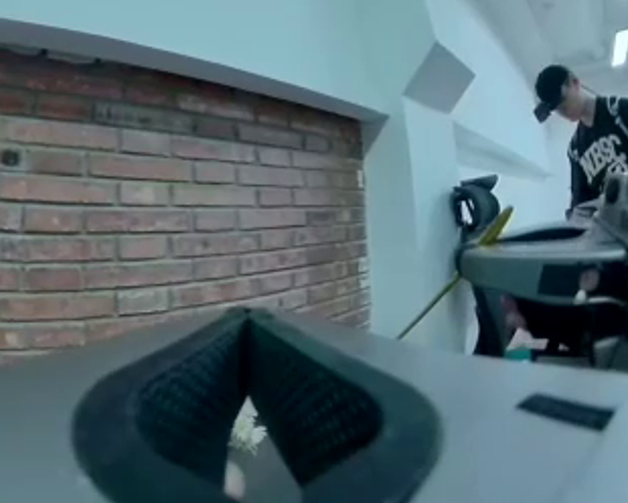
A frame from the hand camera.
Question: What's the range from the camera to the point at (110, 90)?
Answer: 49.1 cm from the camera.

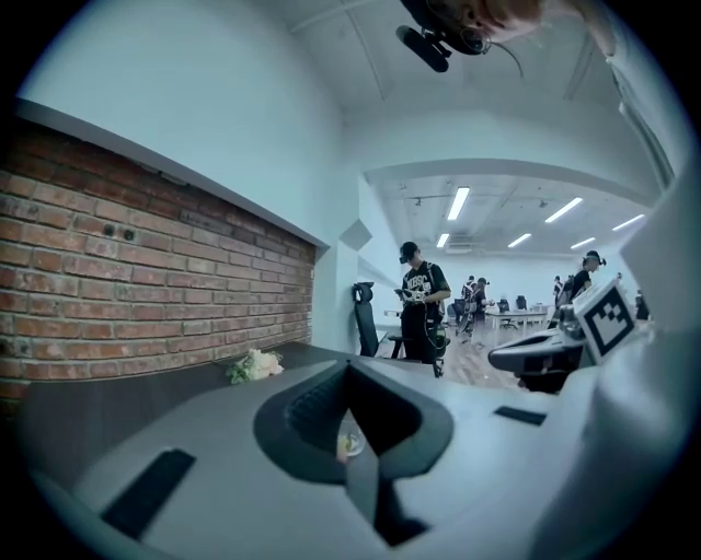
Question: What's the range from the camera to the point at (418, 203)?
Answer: 302.9 cm from the camera.

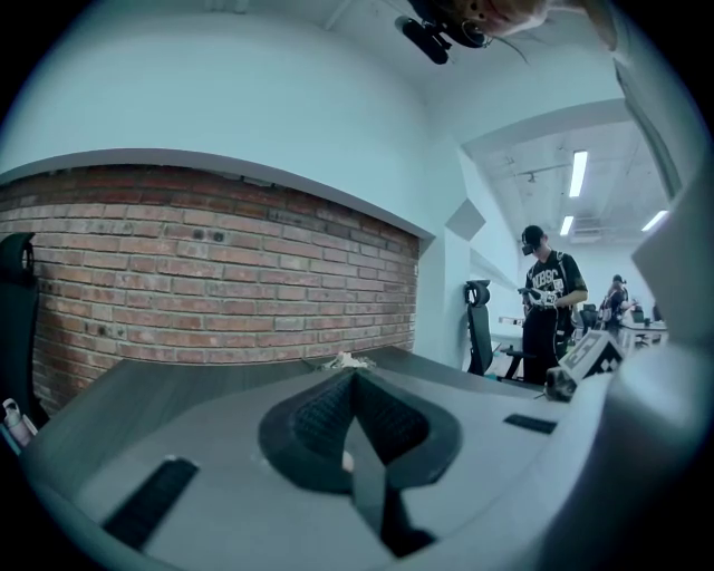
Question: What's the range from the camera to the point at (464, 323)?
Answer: 104.1 cm from the camera.

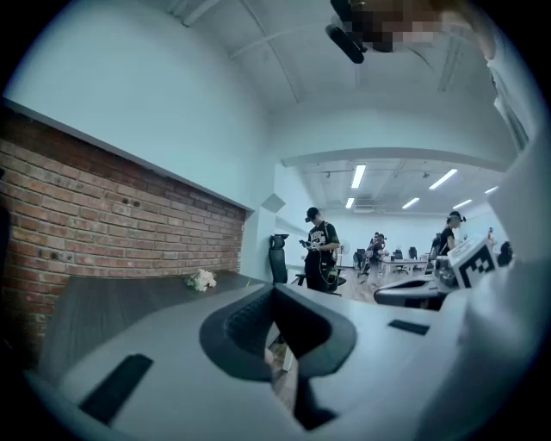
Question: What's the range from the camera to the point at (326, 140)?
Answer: 129.5 cm from the camera.

